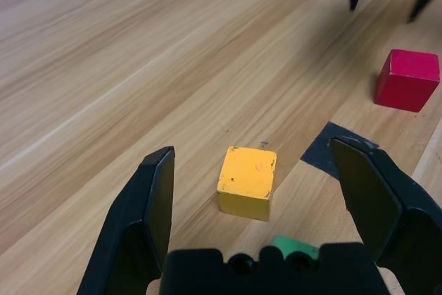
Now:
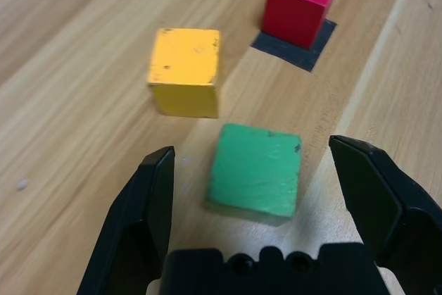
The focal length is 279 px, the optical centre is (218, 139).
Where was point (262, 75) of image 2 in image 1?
[309, 186]
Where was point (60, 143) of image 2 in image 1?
hidden
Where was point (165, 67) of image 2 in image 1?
[231, 179]
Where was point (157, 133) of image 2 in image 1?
[216, 228]
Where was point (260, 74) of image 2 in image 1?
[307, 185]
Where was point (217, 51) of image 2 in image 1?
[273, 170]
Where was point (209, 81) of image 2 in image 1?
[265, 195]
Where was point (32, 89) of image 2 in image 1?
[123, 176]
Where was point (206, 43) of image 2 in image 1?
[265, 162]
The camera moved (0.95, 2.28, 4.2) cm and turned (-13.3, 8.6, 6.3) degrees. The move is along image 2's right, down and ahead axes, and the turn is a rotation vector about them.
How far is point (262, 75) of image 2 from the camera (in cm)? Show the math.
Same point in image 1: (309, 186)
Lens distortion: small
Corrected for the turn = (309, 186) rotated by (13.3, -8.6, -6.3) degrees = (265, 113)
Shift in y = 113 - 75 = 38 px
Pixels from centre = 113 - 139 = -26 px
Depth = (focal length * move down - pixels from centre * move ahead) / shift = (279 * 2.28 - (-26) * 4.2) / 38 = (636.12 - (-109.2)) / 38 = 745.32 / 38 = 19.6 cm
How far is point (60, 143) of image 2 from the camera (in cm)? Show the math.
Same point in image 1: hidden, so can't triangulate
Depth: about 17.0 cm
